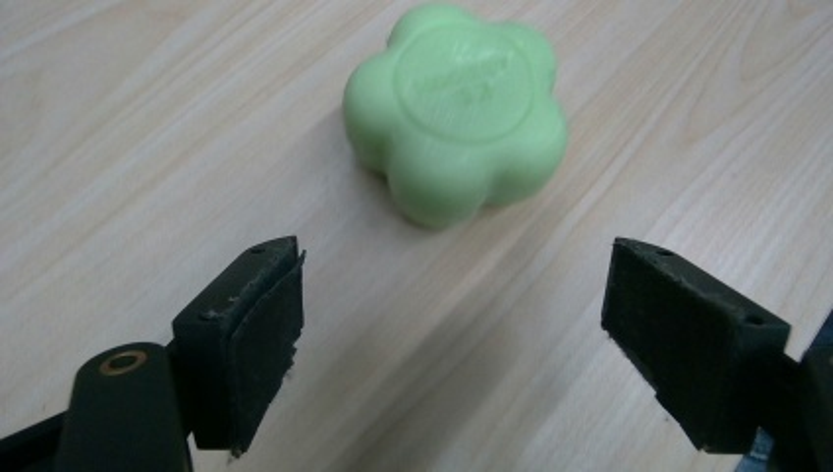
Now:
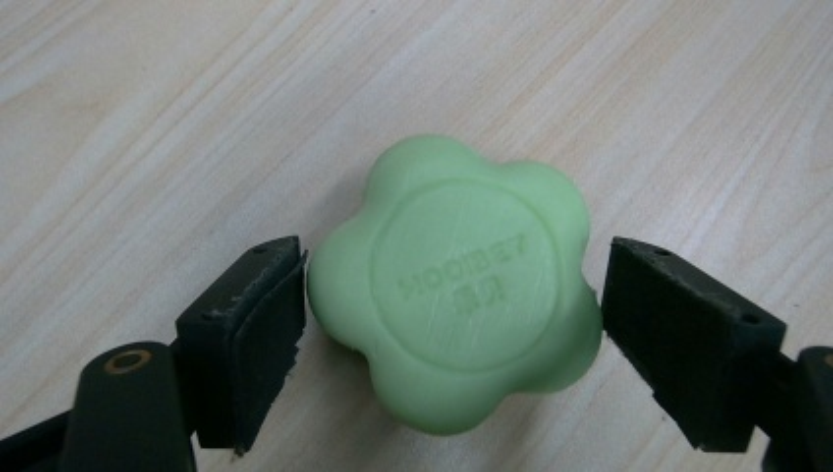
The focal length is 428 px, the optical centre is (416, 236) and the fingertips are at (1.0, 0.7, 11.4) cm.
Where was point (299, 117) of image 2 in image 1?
[335, 26]
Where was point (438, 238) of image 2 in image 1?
[444, 58]
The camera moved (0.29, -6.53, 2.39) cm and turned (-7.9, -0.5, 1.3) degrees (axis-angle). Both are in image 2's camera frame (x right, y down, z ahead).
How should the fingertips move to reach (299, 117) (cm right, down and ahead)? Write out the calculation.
Same point in image 1: (335, 26)
Lens distortion: small
Without the rotation = (335, 26) rotated by (7.9, 0.5, -1.3) degrees = (326, -51)
Shift in y = -51 - 117 = -168 px
Pixels from centre = -51 - 236 = -287 px
Depth = (focal length * move down - pixels from centre * move ahead) / shift = (428 * (-6.53) - (-287) * 2.39) / (-168) = (-2794.84 - (-685.93)) / (-168) = -2108.91 / (-168) = 12.6 cm
Right of the camera = (x - centre x) * depth / focal length = (299 - 416) * 12.6 / 428 = -3.4 cm
Down from the camera = (y - centre y) * depth / focal length = (117 - 236) * 12.6 / 428 = -3.5 cm
From the fingertips = (right, down, depth) - fingertips = (-3.4, -3.5, 12.6) - (1.0, 0.7, 11.4) = (-4.4, -4.2, 1.2) cm
Between the fingers? no
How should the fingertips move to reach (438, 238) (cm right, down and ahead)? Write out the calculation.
Same point in image 1: (444, 58)
Lens distortion: small
Without the rotation = (444, 58) rotated by (7.9, 0.5, -1.3) degrees = (445, -17)
Shift in y = -17 - 238 = -255 px
Pixels from centre = -17 - 236 = -253 px
Depth = (focal length * move down - pixels from centre * move ahead) / shift = (428 * (-6.53) - (-253) * 2.39) / (-255) = (-2794.84 - (-604.67)) / (-255) = -2190.17 / (-255) = 8.6 cm
Right of the camera = (x - centre x) * depth / focal length = (438 - 416) * 8.6 / 428 = 0.4 cm
Down from the camera = (y - centre y) * depth / focal length = (238 - 236) * 8.6 / 428 = 0.0 cm
From the fingertips = (right, down, depth) - fingertips = (0.4, 0.0, 8.6) - (1.0, 0.7, 11.4) = (-0.6, -0.7, -2.8) cm
Between the fingers? maybe
